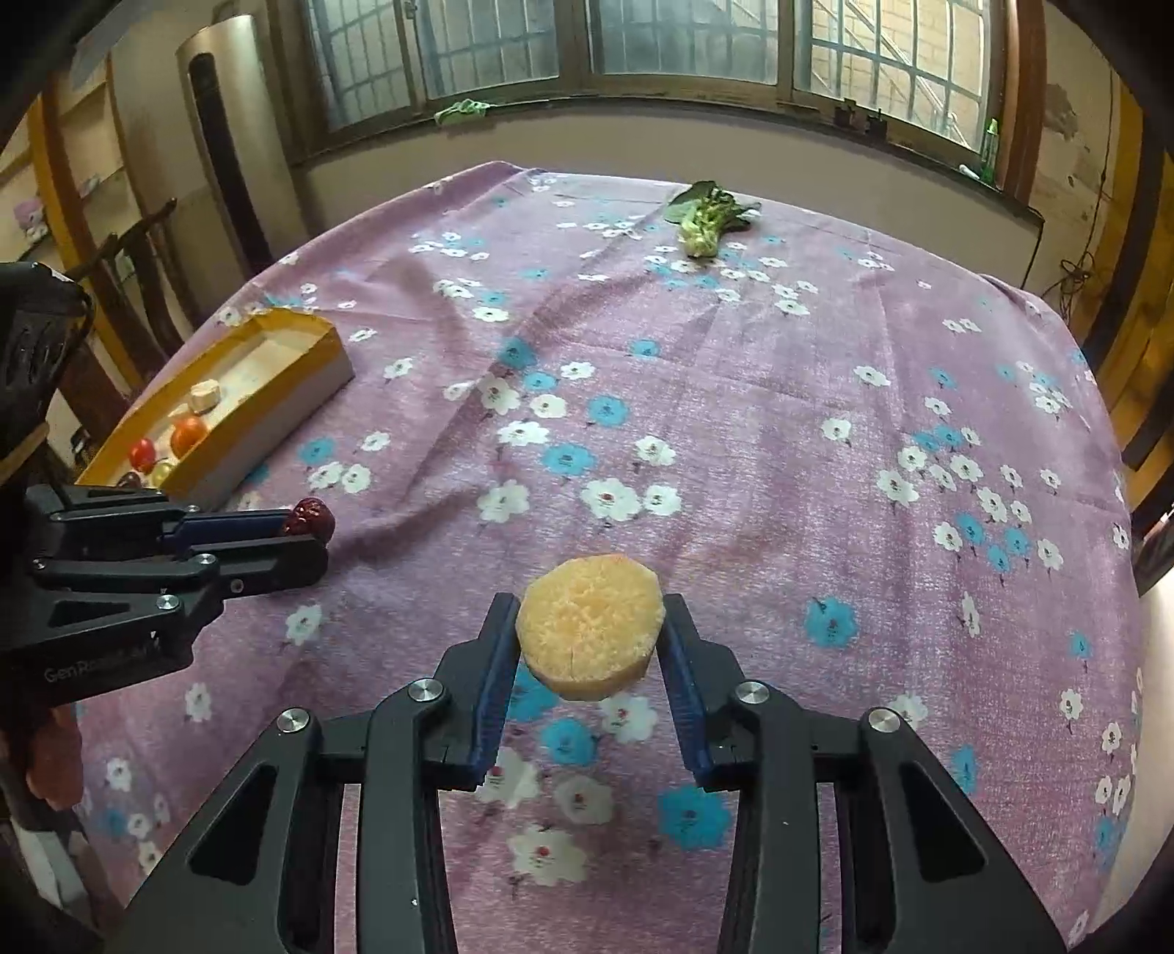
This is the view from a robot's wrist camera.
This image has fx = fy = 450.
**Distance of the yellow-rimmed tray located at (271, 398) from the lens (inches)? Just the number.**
9.1

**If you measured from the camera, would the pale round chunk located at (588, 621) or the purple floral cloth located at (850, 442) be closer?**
pale round chunk

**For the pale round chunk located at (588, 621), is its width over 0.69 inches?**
yep

